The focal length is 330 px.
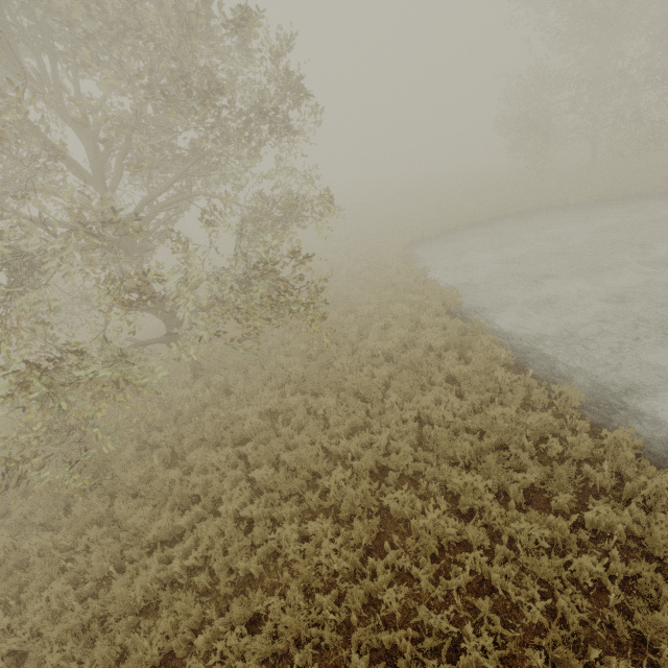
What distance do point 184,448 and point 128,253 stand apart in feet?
18.1

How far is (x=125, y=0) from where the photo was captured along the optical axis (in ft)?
22.8

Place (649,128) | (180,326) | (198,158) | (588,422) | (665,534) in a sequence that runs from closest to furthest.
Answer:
1. (665,534)
2. (588,422)
3. (198,158)
4. (180,326)
5. (649,128)

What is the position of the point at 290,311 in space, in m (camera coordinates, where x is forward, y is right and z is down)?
(8.85, -1.15, -0.59)

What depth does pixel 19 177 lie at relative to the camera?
25.6ft

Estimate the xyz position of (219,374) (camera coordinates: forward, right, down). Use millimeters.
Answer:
(11859, -4058, 1427)

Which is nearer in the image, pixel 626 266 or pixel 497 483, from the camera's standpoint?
pixel 497 483

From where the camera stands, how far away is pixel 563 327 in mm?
10484

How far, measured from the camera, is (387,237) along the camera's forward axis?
21.8 meters

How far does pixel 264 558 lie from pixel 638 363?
32.6ft

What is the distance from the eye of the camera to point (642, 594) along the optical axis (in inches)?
181

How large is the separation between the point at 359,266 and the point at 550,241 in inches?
371

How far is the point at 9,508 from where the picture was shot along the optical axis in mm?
8188

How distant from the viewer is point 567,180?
74.7 feet

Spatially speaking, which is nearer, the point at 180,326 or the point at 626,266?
the point at 180,326

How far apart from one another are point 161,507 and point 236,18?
1009 cm

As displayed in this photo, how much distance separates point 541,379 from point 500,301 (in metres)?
4.89

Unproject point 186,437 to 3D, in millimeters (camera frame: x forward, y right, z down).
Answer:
(8844, -3911, 2750)

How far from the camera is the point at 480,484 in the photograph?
576 cm

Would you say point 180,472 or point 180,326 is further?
point 180,326

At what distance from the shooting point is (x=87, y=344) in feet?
19.6

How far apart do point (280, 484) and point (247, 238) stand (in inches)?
285

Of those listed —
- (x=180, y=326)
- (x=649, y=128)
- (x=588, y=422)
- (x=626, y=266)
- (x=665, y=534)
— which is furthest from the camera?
(x=649, y=128)
